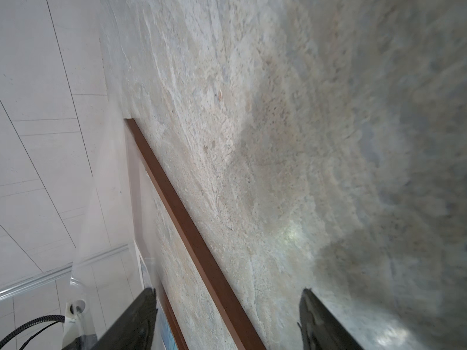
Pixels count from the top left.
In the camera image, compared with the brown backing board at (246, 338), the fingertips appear higher.
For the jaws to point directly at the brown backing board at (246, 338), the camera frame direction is down.
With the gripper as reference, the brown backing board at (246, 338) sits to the right.
